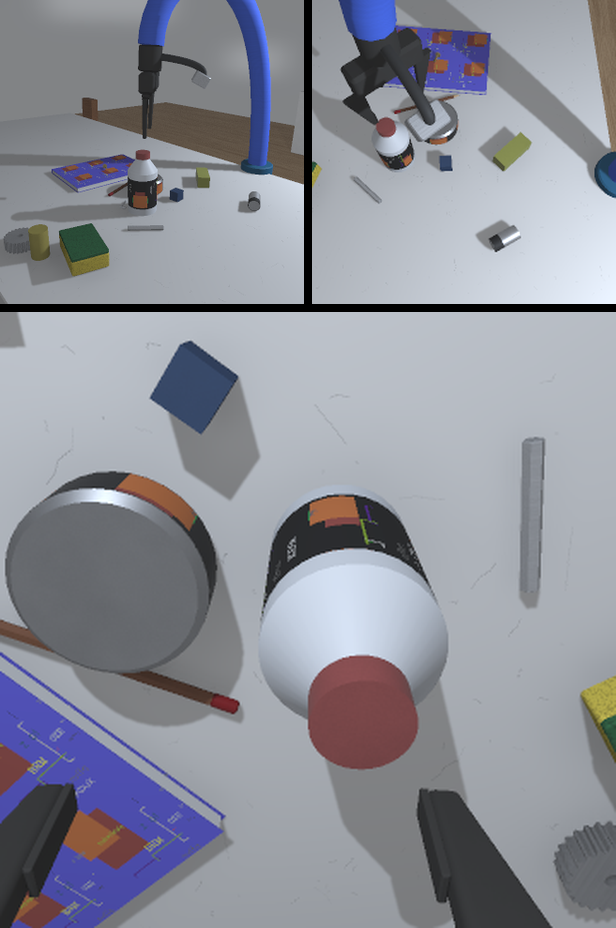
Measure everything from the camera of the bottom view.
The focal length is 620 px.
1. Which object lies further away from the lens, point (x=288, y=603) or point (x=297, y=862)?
point (x=297, y=862)
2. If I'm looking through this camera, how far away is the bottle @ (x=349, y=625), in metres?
0.180 m
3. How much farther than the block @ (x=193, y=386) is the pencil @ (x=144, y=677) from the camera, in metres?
0.078 m
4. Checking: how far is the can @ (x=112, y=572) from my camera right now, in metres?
0.251 m
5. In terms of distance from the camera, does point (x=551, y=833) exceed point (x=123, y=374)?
yes
